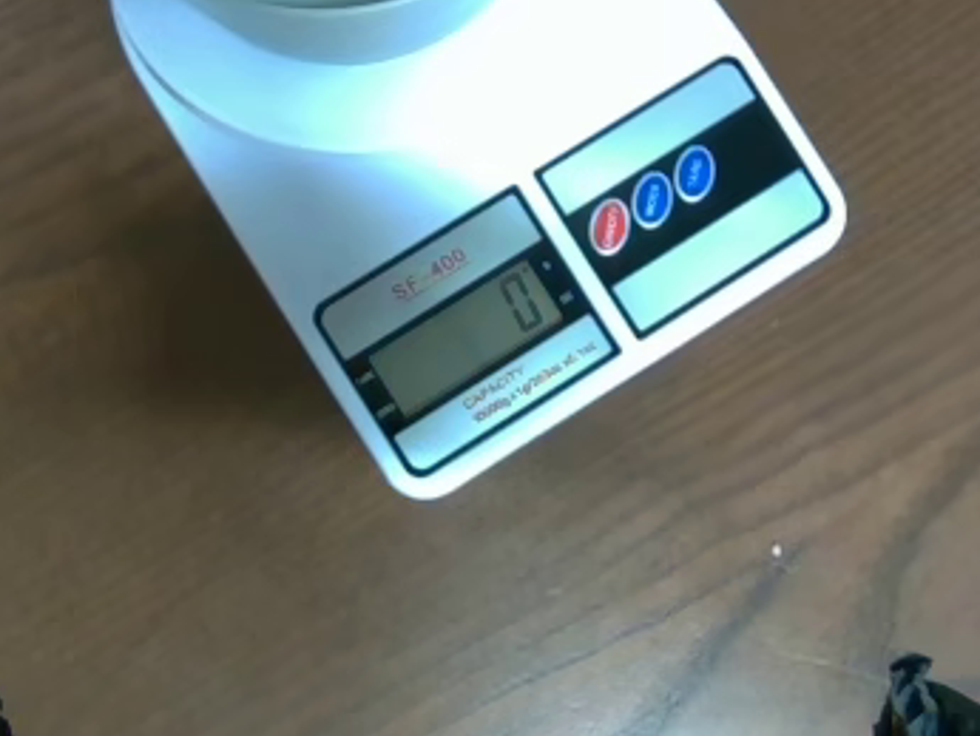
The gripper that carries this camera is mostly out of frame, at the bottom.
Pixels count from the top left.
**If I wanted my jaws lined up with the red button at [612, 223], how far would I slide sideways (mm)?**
Something like 47 mm to the right.

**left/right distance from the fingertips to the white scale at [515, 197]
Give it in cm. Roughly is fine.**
That's 2 cm to the right.

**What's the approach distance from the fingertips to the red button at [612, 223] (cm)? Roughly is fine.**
The red button at [612, 223]: 18 cm.

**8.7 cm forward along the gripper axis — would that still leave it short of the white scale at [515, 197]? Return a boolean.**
true

